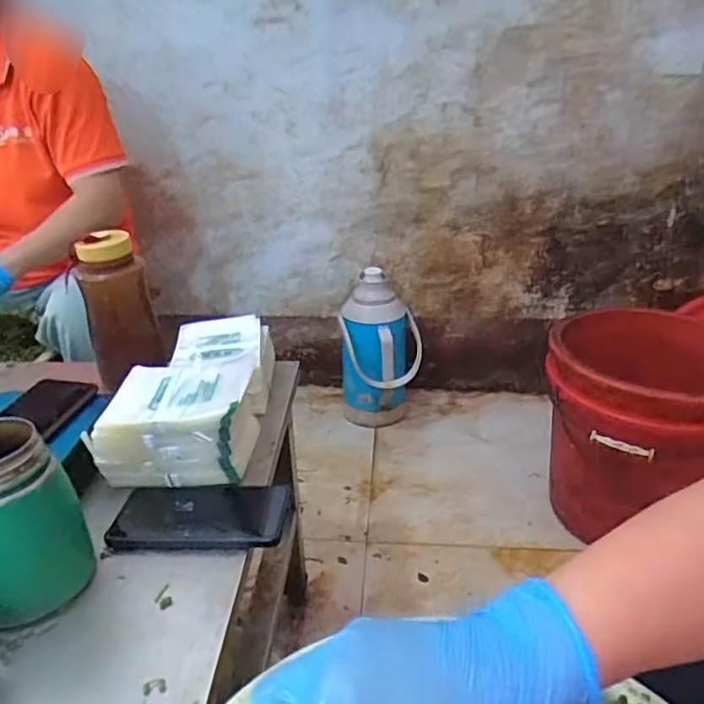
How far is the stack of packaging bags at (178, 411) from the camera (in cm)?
73.1
